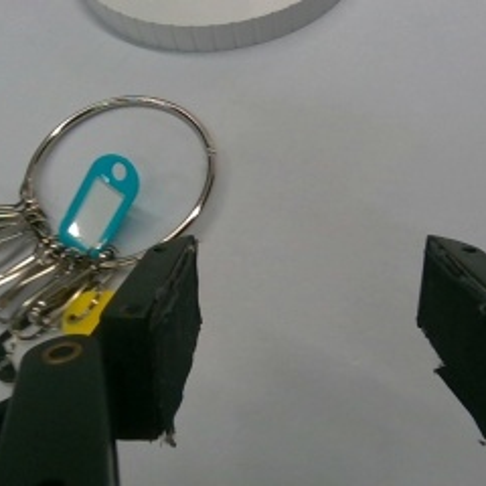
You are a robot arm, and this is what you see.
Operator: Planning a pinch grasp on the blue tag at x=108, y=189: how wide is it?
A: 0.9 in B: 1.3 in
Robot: A
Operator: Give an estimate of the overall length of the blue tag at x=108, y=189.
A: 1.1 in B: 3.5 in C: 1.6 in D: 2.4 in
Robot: C
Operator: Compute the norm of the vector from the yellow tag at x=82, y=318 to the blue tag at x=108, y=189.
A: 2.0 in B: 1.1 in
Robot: A
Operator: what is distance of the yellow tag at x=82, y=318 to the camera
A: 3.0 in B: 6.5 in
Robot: B
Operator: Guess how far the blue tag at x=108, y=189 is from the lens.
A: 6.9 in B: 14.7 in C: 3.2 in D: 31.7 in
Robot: A
